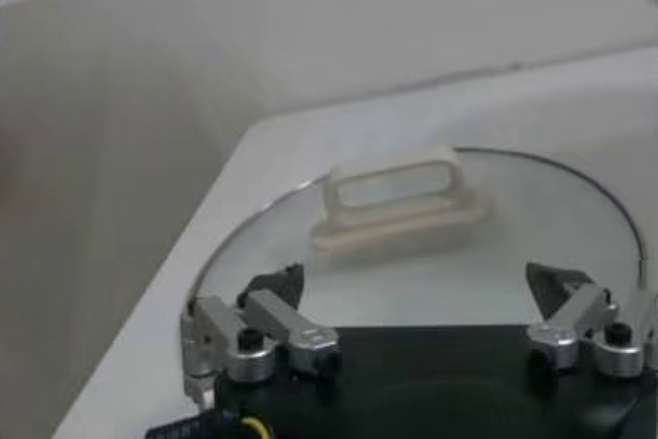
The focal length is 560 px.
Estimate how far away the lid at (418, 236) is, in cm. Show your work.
Real size ≈ 28.6 cm
Edge pixels: (224, 240), (639, 233)
Apparent size = sqrt((639 - 224)^2 + (240 - 233)^2) = 415 px
Depth = focal length * real size / apparent size = 560 * 28.6 / 415 = 38.6 cm
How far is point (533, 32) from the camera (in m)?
0.641
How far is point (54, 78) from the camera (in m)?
0.654
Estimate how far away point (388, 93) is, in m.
0.662
